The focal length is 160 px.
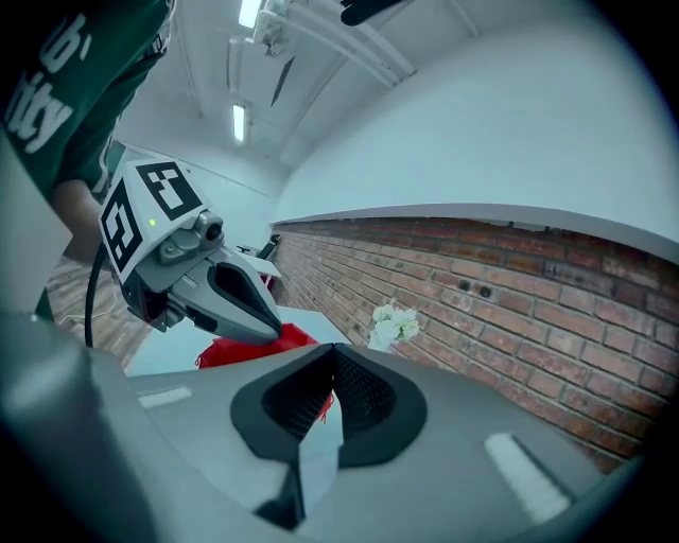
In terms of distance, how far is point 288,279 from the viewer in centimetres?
185.3

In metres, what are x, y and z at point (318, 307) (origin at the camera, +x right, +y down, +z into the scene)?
(-0.134, 0.290, 1.145)

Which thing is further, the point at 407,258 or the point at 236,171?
the point at 236,171

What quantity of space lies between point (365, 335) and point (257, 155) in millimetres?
4708

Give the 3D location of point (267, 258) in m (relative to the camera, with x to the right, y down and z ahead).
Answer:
(-1.263, -0.166, 2.792)

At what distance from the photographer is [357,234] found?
1.023m

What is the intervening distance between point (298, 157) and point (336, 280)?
3.489 meters

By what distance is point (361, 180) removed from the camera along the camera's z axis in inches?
35.81

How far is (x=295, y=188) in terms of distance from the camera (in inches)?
97.16

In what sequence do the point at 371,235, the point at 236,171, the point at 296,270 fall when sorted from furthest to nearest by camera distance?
the point at 236,171
the point at 296,270
the point at 371,235

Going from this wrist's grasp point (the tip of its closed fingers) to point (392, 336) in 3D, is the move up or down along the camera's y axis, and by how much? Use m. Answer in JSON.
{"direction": "down", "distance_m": 0.122}

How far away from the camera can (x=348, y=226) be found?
113.3cm

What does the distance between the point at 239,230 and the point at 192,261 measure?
13.654 feet

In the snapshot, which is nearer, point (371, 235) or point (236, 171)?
point (371, 235)

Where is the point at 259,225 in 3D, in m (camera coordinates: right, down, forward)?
(-1.936, -1.046, 3.706)

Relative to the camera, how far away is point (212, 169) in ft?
9.706

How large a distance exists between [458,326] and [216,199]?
15.239ft

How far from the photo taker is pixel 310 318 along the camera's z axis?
3.037ft

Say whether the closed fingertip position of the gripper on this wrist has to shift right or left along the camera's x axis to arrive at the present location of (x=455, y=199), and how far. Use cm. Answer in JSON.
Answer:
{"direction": "right", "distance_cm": 38.5}

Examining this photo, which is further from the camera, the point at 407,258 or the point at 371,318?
the point at 371,318

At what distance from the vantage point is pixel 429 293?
1.821 feet

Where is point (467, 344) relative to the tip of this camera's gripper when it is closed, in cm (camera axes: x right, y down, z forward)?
(41.5, 18.8, 28.8)

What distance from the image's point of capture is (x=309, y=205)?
1.573 metres

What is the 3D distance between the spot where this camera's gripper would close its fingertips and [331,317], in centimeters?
92.4

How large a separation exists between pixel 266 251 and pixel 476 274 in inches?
108.40

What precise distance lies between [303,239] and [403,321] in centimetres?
159.8

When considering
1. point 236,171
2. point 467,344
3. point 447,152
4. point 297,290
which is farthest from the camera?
point 236,171
